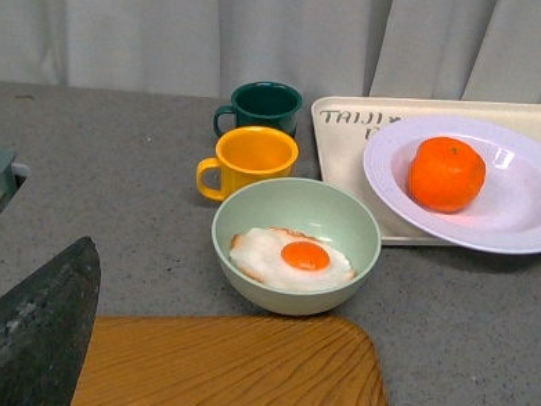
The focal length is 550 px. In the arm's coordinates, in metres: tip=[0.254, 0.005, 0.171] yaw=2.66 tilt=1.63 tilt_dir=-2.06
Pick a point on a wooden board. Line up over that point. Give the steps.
Wooden board: pixel (206, 395)
Going straight down, the gripper lands: below the picture
Gap right in the picture: about -0.047 m
Gap up in the picture: about 0.170 m
Picture right, in the arm's axes = (cos(yaw), sin(yaw)) = (cos(2.66), sin(2.66)) = (-0.886, 0.463)
Picture up, in the arm's axes = (-sin(yaw), cos(yaw)) = (-0.463, -0.886)
Move = gap right * picture right + gap up * picture up = -0.047 * (-0.886, 0.463) + 0.170 * (-0.463, -0.886) = (-0.037, -0.172) m
Target = tip + move = (0.254, 0.005) + (-0.037, -0.172) = (0.217, -0.167) m
Distance to move = sqrt((-0.037)^2 + (-0.172)^2) = 0.176 m
Lined up to begin with (within 0.02 m)? 0.176 >= 0.02, so no
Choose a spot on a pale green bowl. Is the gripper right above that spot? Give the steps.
Pale green bowl: pixel (300, 204)
Going straight down, the gripper lands: below the picture
Gap right in the picture: about 0.021 m
Gap up in the picture: about 0.343 m
Picture right, in the arm's axes = (cos(yaw), sin(yaw)) = (cos(2.66), sin(2.66)) = (-0.886, 0.463)
Picture up, in the arm's axes = (-sin(yaw), cos(yaw)) = (-0.463, -0.886)
Move = gap right * picture right + gap up * picture up = 0.021 * (-0.886, 0.463) + 0.343 * (-0.463, -0.886) = (-0.177, -0.294) m
Target = tip + move = (0.254, 0.005) + (-0.177, -0.294) = (0.077, -0.289) m
Distance to move = sqrt((-0.177)^2 + (-0.294)^2) = 0.343 m
Lined up (within 0.02 m)? 0.343 >= 0.02, so no
